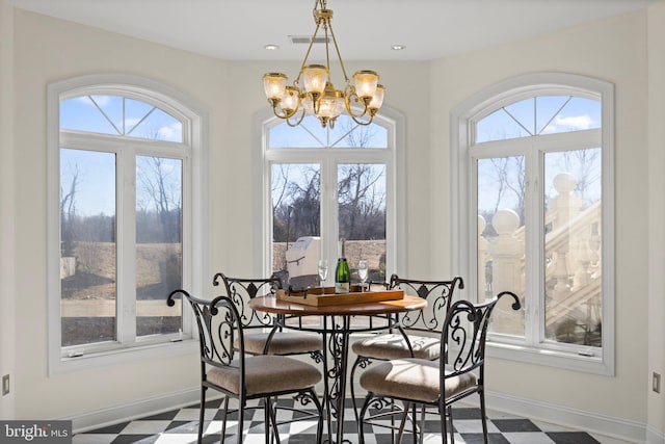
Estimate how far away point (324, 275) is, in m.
3.520
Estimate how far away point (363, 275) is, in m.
3.551
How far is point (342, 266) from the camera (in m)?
3.484
